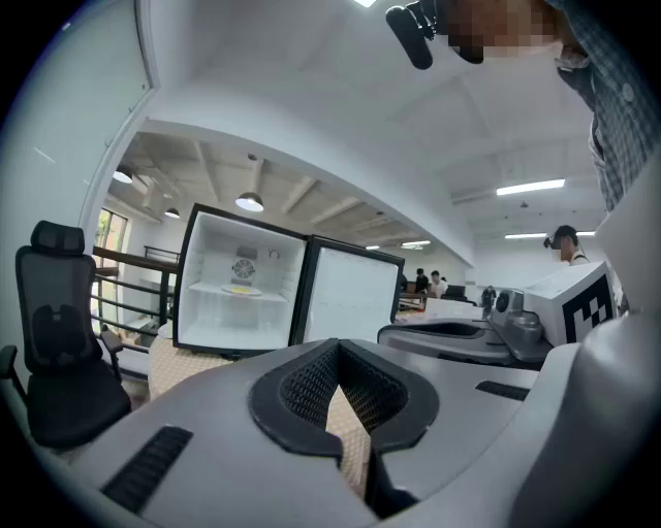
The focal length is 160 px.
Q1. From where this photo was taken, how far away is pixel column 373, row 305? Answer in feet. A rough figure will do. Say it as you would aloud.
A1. two feet

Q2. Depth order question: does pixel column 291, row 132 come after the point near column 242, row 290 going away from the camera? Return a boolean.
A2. true

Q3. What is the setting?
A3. It is a large indoor workspace with a white, beamed ceiling and hanging lamps.

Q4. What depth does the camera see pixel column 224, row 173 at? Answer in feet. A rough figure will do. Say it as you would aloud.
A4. eleven feet

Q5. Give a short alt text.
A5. A fisheye view over a grey gripper shows an open mini fridge in a bright workspace.

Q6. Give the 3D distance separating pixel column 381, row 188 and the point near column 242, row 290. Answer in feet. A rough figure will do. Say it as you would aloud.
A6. seven feet

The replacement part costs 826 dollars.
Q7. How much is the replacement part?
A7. 826 dollars

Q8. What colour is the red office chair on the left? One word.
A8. Black

